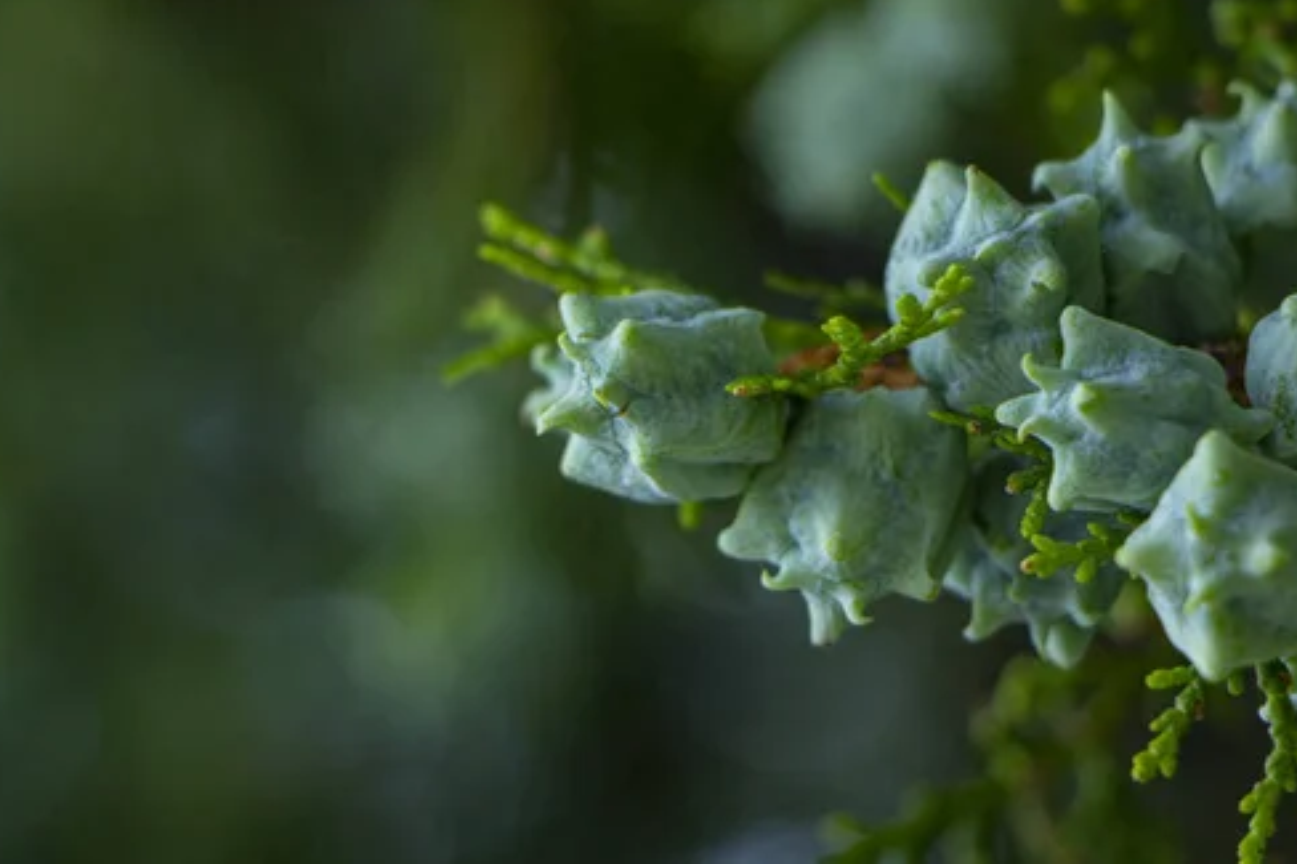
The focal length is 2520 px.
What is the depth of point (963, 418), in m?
0.163
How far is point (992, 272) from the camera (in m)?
0.163
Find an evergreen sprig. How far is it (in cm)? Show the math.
Location: (867, 346)
Endpoints: (742, 397), (971, 285)
Apparent size = √((971 - 742)² + (397 - 285)²) = 255 px
Physical size ≈ 1.6 cm
Depth = focal length × physical size / apparent size = 2520 × 1.6 / 255 = 15.8 cm
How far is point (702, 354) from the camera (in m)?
0.163
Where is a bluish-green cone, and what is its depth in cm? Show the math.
Location: (1122, 413)
Endpoints: (1000, 421), (1269, 416)
Apparent size = √((1269 - 1000)² + (421 - 416)²) = 269 px
Physical size ≈ 1.6 cm
Depth = focal length × physical size / apparent size = 2520 × 1.6 / 269 = 15.0 cm
